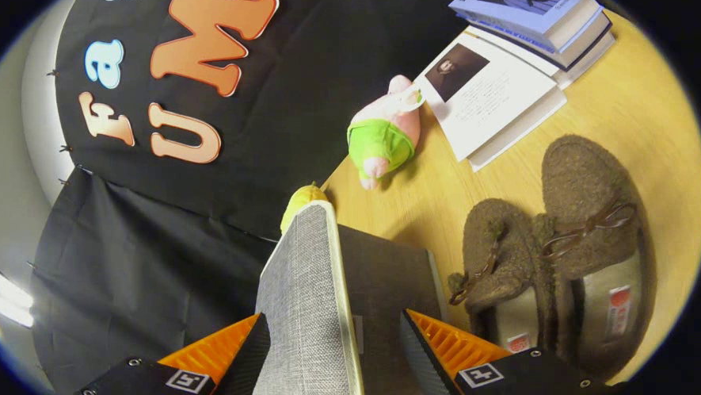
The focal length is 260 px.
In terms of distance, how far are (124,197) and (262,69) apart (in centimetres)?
101.0

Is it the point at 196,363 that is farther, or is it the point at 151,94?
the point at 151,94

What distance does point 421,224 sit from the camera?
354mm

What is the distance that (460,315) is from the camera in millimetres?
230

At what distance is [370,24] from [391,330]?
0.654 m

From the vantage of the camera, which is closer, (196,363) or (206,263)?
(196,363)

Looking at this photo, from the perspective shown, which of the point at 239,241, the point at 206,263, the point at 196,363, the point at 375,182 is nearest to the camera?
the point at 196,363

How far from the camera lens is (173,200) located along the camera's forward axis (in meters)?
1.051

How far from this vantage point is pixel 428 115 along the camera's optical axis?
1.401 feet

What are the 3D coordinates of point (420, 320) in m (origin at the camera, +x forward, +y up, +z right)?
(0.130, -0.080, 0.041)

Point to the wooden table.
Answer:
(643, 111)

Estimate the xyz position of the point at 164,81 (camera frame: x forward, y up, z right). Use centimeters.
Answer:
(55.4, 41.3, -54.6)

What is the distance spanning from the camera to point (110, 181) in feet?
2.951

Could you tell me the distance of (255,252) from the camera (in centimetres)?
112.4

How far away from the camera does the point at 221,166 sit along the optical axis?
0.887m

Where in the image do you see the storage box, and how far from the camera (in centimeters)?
(386, 293), 21.4 centimeters

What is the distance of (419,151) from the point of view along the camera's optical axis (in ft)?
1.381

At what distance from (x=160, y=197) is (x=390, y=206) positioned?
1155 millimetres

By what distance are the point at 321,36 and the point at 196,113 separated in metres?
0.469
